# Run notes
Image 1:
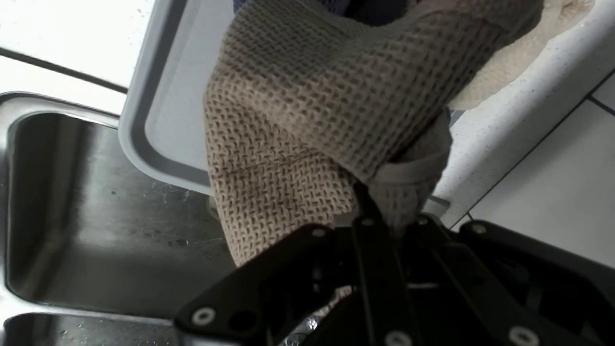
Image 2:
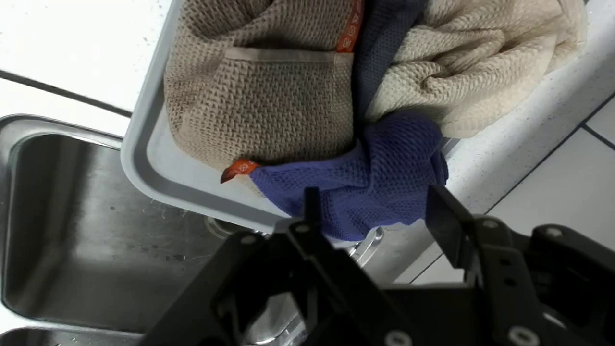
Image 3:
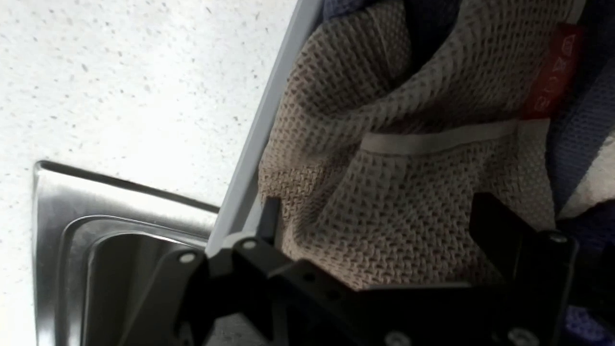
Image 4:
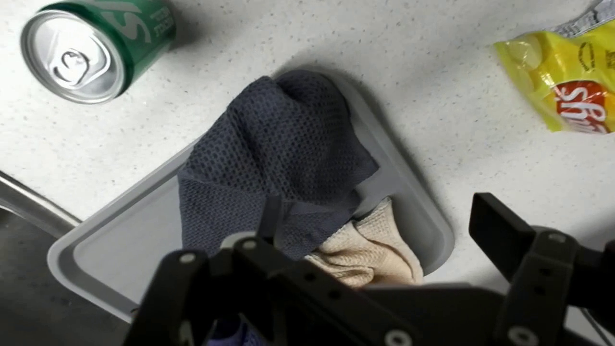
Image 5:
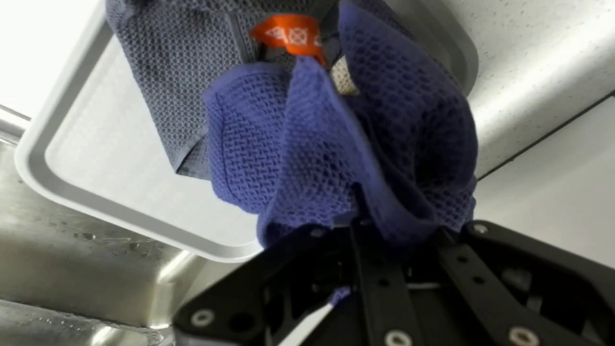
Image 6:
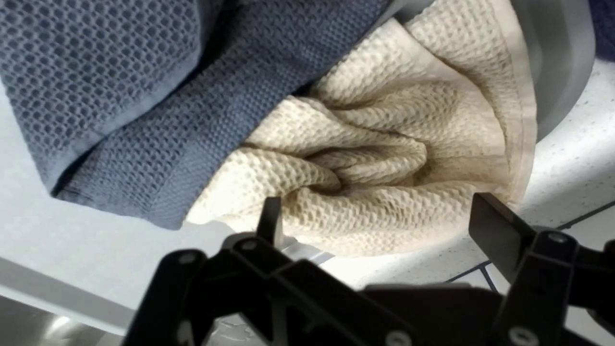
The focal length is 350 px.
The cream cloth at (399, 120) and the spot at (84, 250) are 24.6 cm apart.
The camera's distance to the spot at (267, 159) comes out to 17.1 cm.
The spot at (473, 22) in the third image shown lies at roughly 14.7 cm from the camera.
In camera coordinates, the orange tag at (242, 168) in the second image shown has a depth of 26.6 cm.
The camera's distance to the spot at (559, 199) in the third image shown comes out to 19.0 cm.
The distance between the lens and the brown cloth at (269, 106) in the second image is 24.8 cm.
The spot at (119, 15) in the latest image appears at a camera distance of 15.6 cm.
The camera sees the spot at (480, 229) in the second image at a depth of 11.6 cm.
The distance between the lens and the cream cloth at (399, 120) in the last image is 18.5 cm.
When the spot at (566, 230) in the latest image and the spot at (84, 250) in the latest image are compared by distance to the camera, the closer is the spot at (84, 250) in the latest image.
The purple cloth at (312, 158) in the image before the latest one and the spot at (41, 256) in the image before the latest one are 72.0 cm apart.
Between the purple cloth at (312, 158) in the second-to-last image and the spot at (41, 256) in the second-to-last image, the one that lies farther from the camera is the spot at (41, 256) in the second-to-last image.
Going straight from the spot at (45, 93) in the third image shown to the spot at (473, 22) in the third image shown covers 24.6 cm.
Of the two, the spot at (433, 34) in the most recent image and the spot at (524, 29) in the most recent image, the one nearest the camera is the spot at (433, 34) in the most recent image.
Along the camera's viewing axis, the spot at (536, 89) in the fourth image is 28.4 cm out.
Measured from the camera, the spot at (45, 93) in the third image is 22.0 cm away.
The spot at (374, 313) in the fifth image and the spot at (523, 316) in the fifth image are 3.2 cm apart.
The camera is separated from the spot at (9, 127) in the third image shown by 23.2 cm.
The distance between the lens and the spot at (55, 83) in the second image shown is 30.7 cm.
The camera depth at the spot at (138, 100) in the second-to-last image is 33.2 cm.
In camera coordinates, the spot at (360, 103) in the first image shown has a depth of 13.3 cm.
